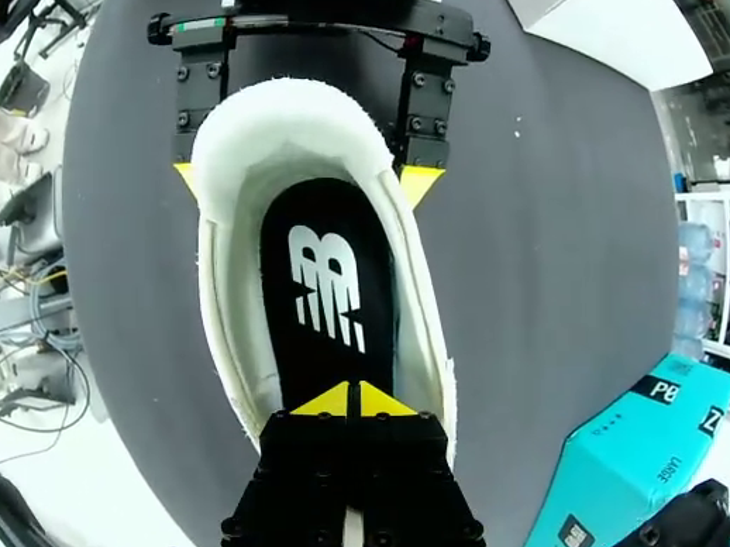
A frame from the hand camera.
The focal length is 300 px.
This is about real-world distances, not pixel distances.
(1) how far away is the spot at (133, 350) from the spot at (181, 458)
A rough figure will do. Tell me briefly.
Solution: My estimate is 9 centimetres.
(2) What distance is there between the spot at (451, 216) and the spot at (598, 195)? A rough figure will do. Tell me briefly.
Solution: Best guess: 17 centimetres.
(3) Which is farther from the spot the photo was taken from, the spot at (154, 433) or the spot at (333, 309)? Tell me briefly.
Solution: The spot at (154, 433) is further away.
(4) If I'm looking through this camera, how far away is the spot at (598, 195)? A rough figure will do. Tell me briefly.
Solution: Around 21 centimetres.
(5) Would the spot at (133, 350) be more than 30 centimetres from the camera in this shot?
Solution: No
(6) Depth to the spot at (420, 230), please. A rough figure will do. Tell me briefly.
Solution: Estimated at 18 centimetres.
